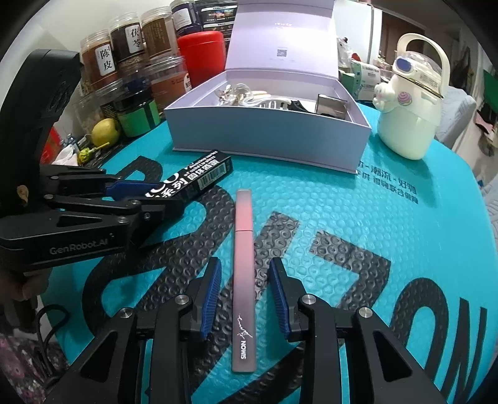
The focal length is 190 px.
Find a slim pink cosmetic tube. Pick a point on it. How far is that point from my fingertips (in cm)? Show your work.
Where the fingertips would meet: at (246, 264), depth ~ 12.9 cm
Slim pink cosmetic tube: at (243, 280), depth ~ 11.4 cm
Ahead = object depth - fingertip depth = 11.4 - 12.9 = -1.5 cm
Right of the fingertips ~ -0.2 cm
Down from the fingertips ~ 0.6 cm
Distance = sqrt(ahead**2 + right**2 + down**2) = sqrt((-1.5)**2 + (-0.2)**2 + 0.6**2) = 1.6 cm
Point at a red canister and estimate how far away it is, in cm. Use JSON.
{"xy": [204, 57], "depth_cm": 26.7}
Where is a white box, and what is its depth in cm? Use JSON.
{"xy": [268, 140], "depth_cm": 18.3}
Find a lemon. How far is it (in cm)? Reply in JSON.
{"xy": [106, 130], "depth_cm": 23.4}
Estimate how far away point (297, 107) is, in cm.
23.9
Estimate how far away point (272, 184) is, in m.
0.174
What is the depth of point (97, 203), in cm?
8.6
